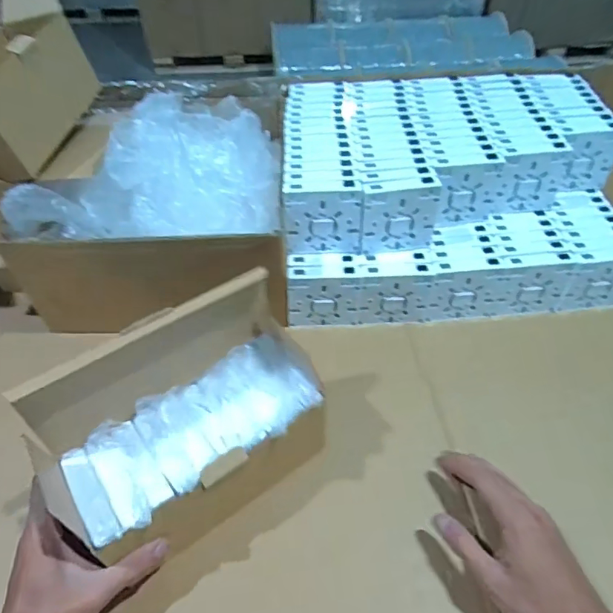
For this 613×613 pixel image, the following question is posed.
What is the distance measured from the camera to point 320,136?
0.59 meters

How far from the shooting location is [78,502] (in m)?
0.36

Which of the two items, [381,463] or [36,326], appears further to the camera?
[36,326]

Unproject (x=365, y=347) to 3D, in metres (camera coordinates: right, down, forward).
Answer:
(0.072, 0.050, 0.576)

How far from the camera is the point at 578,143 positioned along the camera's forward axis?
0.61 meters

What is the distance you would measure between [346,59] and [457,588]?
103.20 inches

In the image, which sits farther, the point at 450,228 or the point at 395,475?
the point at 450,228

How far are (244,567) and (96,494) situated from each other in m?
0.14

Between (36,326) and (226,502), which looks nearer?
(226,502)

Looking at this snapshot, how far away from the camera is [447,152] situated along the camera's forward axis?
1.872ft

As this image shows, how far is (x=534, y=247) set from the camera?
0.58 meters

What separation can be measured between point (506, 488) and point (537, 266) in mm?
285

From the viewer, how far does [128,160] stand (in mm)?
553

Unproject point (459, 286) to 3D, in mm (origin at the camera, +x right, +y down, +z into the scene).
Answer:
(186, -24, 575)

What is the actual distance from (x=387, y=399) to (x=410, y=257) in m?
0.17

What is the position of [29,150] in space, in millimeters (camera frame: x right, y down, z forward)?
(-296, -167, 504)

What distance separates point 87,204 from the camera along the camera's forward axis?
1.727 feet

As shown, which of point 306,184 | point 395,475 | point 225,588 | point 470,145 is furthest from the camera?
point 470,145

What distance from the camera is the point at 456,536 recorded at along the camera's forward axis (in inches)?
15.18

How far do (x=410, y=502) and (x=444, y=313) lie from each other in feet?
0.83

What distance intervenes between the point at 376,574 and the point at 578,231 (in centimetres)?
46.6

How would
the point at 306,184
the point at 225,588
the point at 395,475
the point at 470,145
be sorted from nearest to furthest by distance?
the point at 225,588 → the point at 395,475 → the point at 306,184 → the point at 470,145

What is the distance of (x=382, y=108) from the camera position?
25.25 inches
